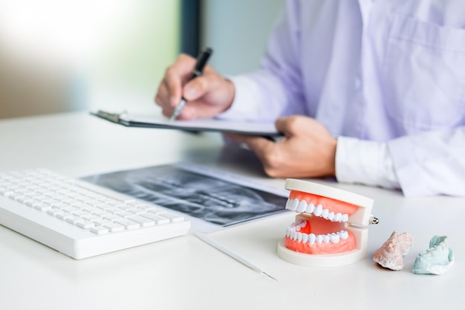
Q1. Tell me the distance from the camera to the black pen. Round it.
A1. 55 inches, roughly.

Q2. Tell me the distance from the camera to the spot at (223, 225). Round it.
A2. 40 inches, roughly.

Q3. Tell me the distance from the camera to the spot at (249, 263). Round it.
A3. 36 inches, roughly.

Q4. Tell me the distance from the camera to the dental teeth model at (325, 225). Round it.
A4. 37 inches, roughly.

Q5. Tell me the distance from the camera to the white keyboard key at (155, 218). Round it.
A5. 38 inches, roughly.

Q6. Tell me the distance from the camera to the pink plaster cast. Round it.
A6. 36 inches, roughly.

